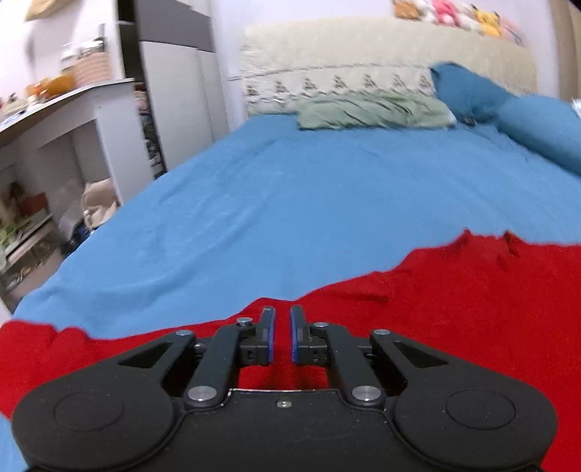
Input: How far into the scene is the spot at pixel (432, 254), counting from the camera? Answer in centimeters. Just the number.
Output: 26.3
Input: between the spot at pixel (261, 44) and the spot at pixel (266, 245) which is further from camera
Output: spot at pixel (261, 44)
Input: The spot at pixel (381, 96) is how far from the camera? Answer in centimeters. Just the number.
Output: 100.5
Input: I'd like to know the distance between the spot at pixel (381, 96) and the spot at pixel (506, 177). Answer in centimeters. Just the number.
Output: 70.3
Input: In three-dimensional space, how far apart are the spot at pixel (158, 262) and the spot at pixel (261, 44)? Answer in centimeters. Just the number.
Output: 140.0
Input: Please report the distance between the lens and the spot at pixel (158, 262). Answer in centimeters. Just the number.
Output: 30.8
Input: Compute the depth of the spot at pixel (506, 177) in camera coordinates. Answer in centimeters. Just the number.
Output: 47.1
